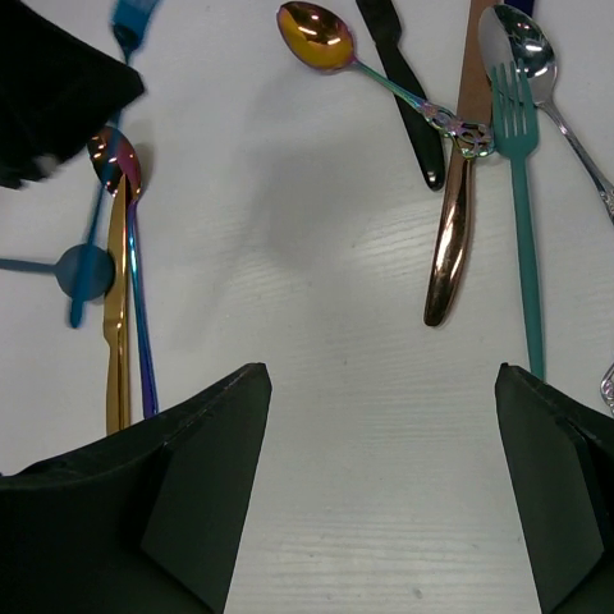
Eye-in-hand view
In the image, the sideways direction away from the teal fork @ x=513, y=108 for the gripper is left.
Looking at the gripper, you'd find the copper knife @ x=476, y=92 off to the right in this shot.
